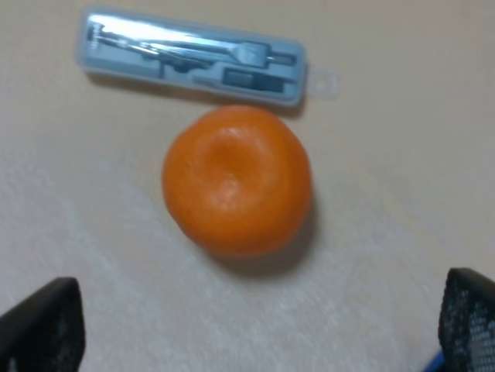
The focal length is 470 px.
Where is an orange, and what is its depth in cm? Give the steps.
Pixel: (236, 177)
Edge pixels: (193, 125), (286, 243)
Span in pixels = √((286 − 193)² + (243 − 125)²) = 150 px
Real span ≈ 7.1 cm
Distance from the camera = focal length × real span / span in pixels = 470 × 7.1 / 150 = 22.2 cm
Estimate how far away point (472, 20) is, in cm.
27.6
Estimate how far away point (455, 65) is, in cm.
27.5
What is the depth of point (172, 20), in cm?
26.2
